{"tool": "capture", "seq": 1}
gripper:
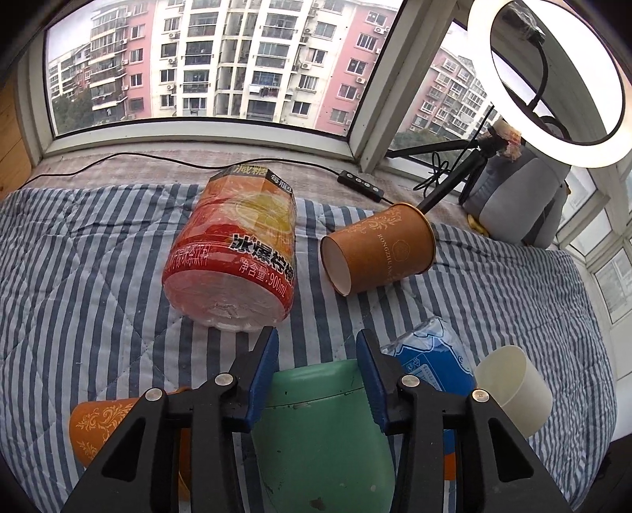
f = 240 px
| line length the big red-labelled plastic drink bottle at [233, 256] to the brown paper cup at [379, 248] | 4 inches |
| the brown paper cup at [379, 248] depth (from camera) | 7 inches |
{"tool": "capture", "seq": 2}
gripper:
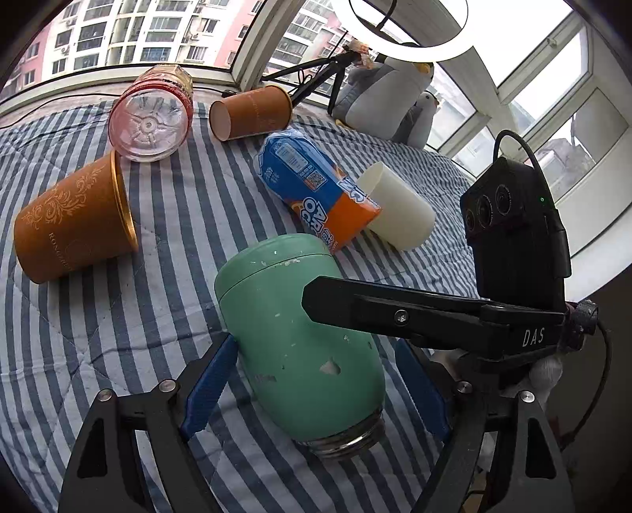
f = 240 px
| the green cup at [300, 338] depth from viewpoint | 4 inches |
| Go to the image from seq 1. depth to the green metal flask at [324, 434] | 4 inches |
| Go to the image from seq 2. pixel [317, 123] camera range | 15 inches |
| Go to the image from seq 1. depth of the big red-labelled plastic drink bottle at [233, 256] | 5 inches |
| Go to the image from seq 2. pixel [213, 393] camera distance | 3 inches |
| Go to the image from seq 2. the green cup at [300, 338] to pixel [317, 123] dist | 16 inches |
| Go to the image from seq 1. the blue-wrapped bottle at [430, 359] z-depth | 5 inches |
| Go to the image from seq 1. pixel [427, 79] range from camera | 10 inches |
